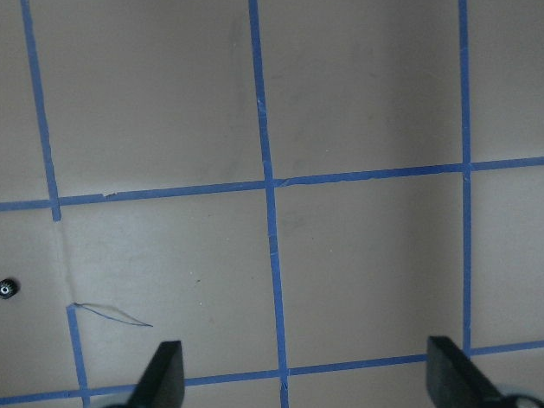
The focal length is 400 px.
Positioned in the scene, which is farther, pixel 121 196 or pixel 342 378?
pixel 342 378

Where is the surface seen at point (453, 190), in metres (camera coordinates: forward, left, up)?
(0.488, -0.221, 0.016)

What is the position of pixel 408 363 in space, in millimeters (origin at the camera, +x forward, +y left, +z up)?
(519, -176, -206)

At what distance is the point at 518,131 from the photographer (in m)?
0.483

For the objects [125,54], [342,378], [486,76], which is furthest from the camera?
[342,378]

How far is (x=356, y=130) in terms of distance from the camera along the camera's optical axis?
0.470 meters

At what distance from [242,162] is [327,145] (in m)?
0.101

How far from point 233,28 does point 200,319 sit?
0.341 meters

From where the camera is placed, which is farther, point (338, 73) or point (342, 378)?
point (342, 378)

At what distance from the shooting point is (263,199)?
1.558 feet

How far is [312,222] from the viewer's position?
48.3 centimetres

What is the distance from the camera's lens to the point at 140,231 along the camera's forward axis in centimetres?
47.1

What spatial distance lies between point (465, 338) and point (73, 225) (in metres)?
0.505

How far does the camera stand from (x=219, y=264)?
0.483 metres

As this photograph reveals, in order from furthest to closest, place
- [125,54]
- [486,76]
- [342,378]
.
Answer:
[342,378], [486,76], [125,54]

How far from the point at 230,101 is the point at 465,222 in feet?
1.051

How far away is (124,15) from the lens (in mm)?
435

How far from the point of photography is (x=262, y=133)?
0.464 meters

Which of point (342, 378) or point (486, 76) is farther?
point (342, 378)

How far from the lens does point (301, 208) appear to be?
18.88 inches

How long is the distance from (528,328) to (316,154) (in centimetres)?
36.4

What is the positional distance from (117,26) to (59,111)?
113mm

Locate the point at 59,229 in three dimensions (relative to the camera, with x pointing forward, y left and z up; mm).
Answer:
(465, 246, -29)
